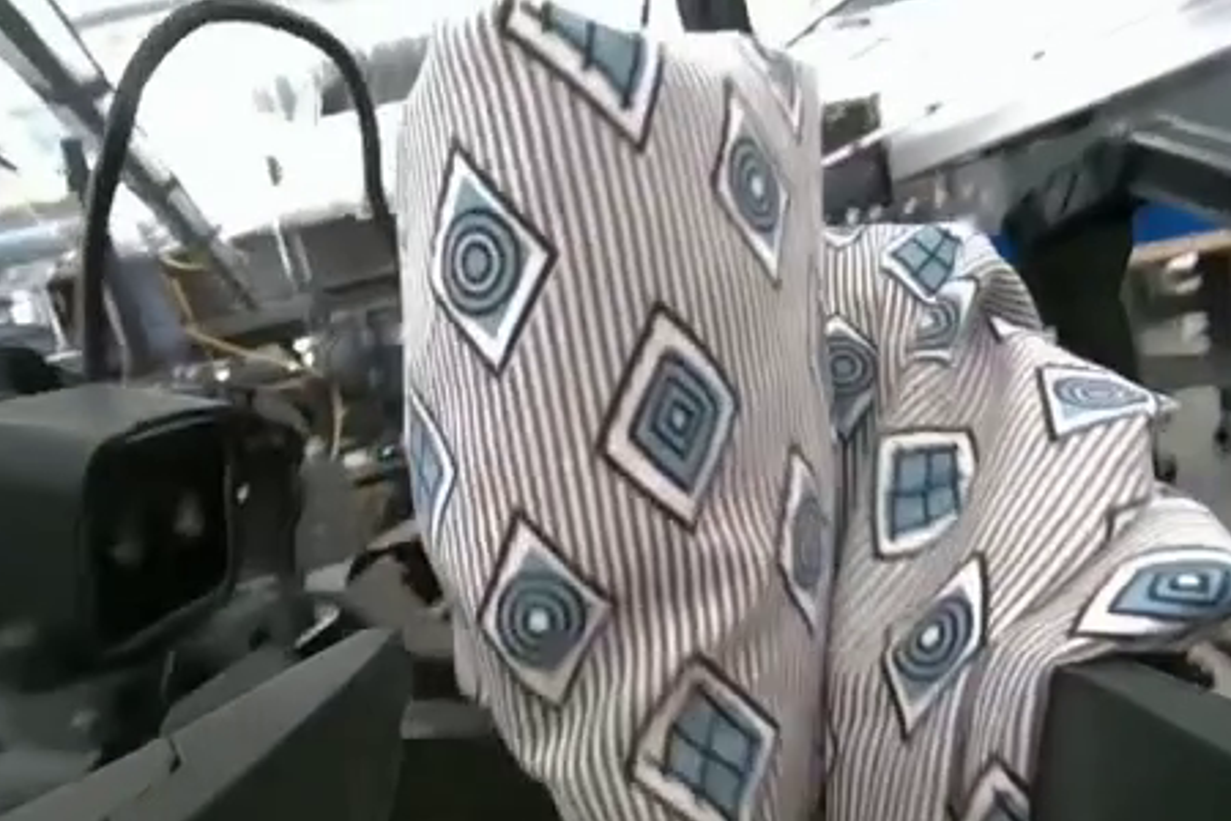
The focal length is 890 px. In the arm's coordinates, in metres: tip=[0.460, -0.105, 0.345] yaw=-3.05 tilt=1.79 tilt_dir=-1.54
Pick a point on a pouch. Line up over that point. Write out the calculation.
Pouch: at (663, 543)
Going straight down, the gripper lands at: (696, 650)
Offset right in the picture ~ -0.001 m
Offset up in the picture ~ -0.007 m (as if seen from straight overhead; perspective puts the point's pixel above the landing spot)
Picture right, in the arm's axes = (cos(yaw), sin(yaw)) = (cos(-3.05), sin(-3.05)) = (-0.996, -0.091)
Picture up, in the arm's axes = (-sin(yaw), cos(yaw)) = (0.091, -0.996)
Move = offset right * picture right + offset up * picture up = -0.001 * (-0.996, -0.091) + (-0.007) * (0.091, -0.996) = (0.000, 0.007) m
Target = tip + move = (0.460, -0.105) + (0.000, 0.007) = (0.460, -0.098) m
Distance to move = sqrt(0.000**2 + 0.007**2) = 0.007 m
Already lined up (within 0.02 m)? 0.007 < 0.02, so yes
